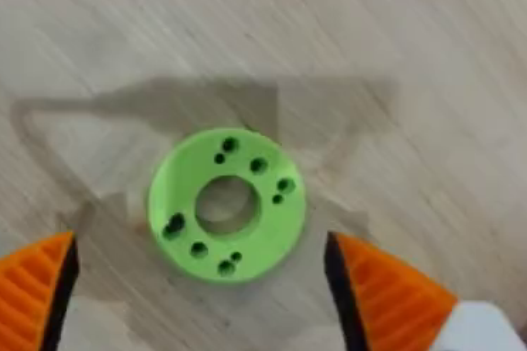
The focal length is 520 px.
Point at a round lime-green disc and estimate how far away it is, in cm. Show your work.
Pixel: (230, 258)
Endpoints: (172, 260), (281, 150)
Apparent span = √((281 − 172)² + (260 − 150)²) = 155 px
Actual span ≈ 8.5 cm
Distance from the camera = focal length × actual span / apparent span = 520 × 8.5 / 155 = 28.5 cm
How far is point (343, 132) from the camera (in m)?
0.30
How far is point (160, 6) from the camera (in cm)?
28.2
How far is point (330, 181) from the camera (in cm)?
31.0
